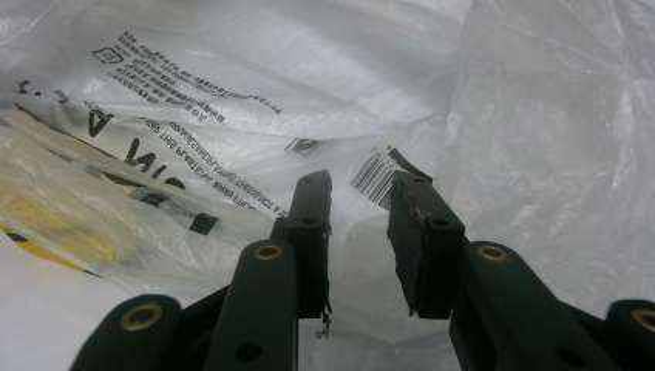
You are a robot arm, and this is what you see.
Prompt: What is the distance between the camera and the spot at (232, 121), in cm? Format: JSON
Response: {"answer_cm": 20.0}

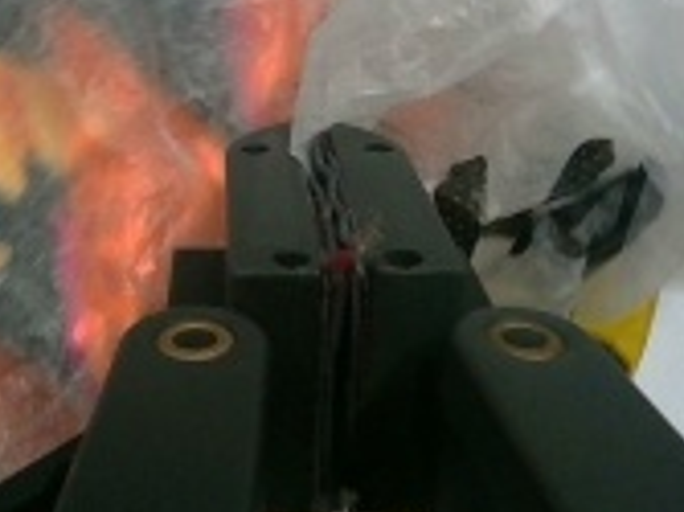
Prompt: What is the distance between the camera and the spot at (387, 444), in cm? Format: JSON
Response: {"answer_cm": 8.5}

